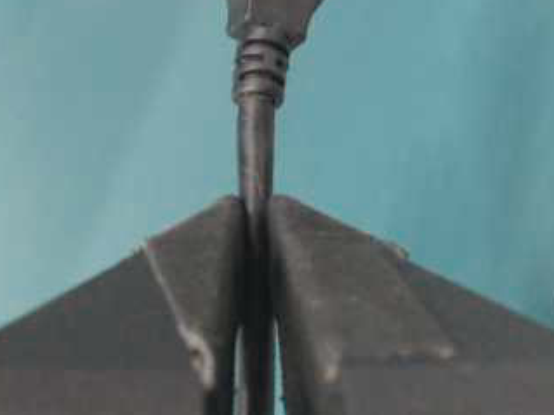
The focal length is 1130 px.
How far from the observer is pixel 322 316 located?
10.6 centimetres

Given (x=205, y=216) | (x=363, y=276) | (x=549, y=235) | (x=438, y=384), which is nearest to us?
(x=438, y=384)

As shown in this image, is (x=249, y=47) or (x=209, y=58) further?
(x=209, y=58)

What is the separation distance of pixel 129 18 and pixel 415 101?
65 mm

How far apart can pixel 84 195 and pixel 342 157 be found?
0.055 meters

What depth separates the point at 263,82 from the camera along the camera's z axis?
0.477 feet

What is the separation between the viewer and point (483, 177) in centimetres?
23.8

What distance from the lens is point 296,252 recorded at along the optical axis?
125mm

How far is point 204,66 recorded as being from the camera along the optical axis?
0.244 metres

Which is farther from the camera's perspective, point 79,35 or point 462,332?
point 79,35

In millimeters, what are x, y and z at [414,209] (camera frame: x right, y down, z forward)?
(29, 0, 237)

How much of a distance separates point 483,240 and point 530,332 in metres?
0.135

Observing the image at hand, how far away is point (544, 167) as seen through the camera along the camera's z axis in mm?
238

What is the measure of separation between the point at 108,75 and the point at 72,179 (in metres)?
0.024

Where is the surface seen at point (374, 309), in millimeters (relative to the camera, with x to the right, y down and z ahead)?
(9, 10, 108)

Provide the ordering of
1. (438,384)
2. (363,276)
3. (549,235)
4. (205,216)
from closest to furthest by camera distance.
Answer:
(438,384)
(363,276)
(205,216)
(549,235)

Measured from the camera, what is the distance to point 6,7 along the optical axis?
246 mm

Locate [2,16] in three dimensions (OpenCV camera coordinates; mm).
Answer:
(-60, -42, 246)

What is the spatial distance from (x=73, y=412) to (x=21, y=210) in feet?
0.507

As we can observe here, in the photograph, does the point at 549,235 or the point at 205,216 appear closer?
the point at 205,216

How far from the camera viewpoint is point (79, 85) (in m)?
0.242

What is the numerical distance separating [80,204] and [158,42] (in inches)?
1.55

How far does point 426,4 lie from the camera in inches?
9.69
